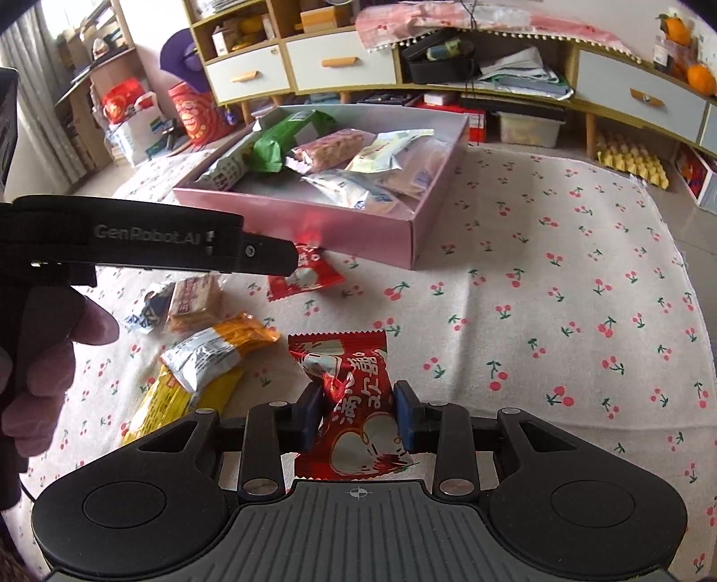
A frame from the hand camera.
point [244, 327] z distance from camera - 0.22 meters.
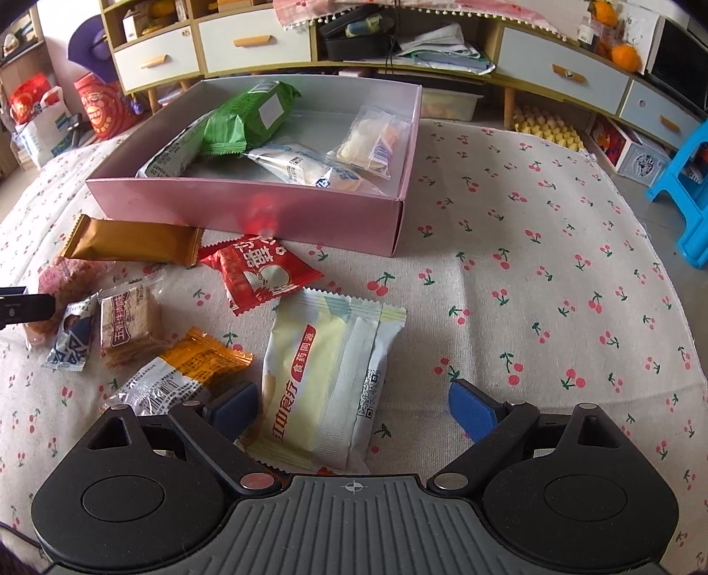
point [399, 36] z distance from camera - 0.76 meters.
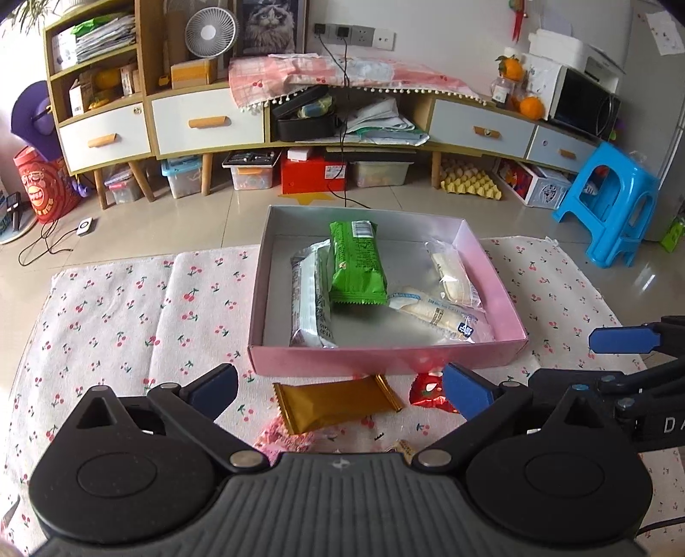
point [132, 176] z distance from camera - 0.93 meters.
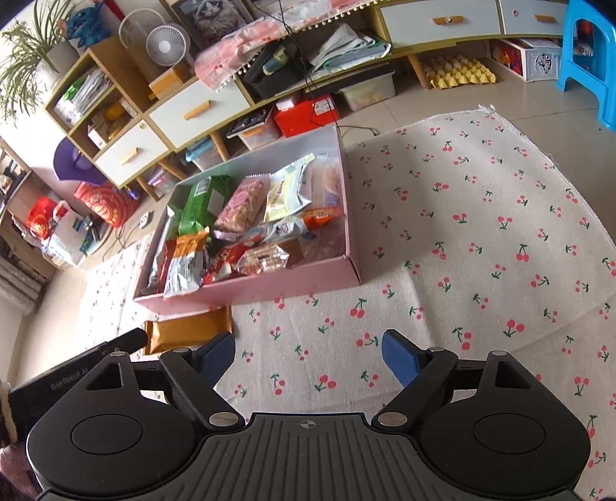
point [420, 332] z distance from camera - 0.20 meters.
